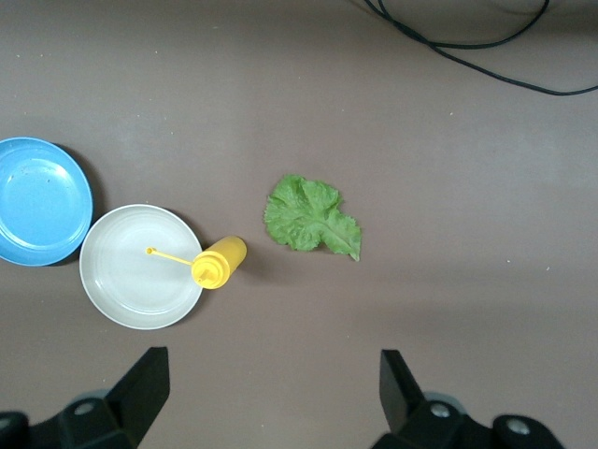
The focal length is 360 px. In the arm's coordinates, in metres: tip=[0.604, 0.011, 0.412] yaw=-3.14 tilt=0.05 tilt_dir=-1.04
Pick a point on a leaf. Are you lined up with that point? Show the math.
Leaf: at (304, 219)
Where the gripper would land: (298, 246)
Error right in the image ≈ 0.009 m
Error up in the image ≈ 0.041 m
Image right, in the arm's axes = (cos(yaw), sin(yaw)) = (cos(-3.14), sin(-3.14)) = (-1.000, -0.002)
Image up, in the arm's axes = (-sin(yaw), cos(yaw)) = (0.002, -1.000)
Move = error right × image right + error up × image up = 0.009 × (-1.000, -0.002) + 0.041 × (0.002, -1.000) = (-0.009, -0.041) m
Target = tip + move = (0.604, 0.011) + (-0.009, -0.041) = (0.595, -0.030) m
Distance to move = √((-0.009)² + (-0.041)²) = 0.042 m
Lined up (within 0.02 m)? 0.042 ≥ 0.02, so no
